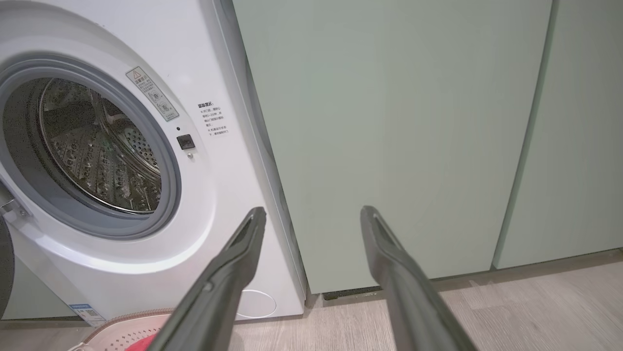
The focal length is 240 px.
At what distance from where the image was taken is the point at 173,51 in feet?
1.01

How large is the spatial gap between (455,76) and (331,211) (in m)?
0.29

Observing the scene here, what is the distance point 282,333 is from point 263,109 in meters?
0.54

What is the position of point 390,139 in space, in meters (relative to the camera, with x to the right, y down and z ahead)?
(0.128, -0.092, 0.387)

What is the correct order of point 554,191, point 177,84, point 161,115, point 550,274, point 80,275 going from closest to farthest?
1. point 177,84
2. point 161,115
3. point 554,191
4. point 80,275
5. point 550,274

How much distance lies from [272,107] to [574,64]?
1.506ft

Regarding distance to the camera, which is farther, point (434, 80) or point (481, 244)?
point (481, 244)

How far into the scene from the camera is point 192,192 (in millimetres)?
440

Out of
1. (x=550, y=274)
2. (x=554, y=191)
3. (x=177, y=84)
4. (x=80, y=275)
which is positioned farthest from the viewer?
(x=550, y=274)

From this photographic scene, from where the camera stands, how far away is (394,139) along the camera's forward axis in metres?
0.39

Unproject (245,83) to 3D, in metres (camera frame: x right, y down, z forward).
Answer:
(-0.100, -0.169, 0.354)

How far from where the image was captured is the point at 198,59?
31.6cm

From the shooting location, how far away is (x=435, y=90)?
351 mm

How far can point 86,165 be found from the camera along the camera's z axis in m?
0.54

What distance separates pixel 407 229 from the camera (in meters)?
0.48

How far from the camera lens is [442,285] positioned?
637 mm

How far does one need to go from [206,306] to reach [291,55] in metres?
0.34

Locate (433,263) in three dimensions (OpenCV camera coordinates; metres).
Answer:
(0.273, 0.151, 0.531)

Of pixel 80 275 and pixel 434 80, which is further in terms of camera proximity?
pixel 80 275

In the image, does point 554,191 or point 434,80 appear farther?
point 554,191

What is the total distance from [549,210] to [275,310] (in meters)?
0.64

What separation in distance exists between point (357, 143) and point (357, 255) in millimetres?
248

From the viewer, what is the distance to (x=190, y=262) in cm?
50.3
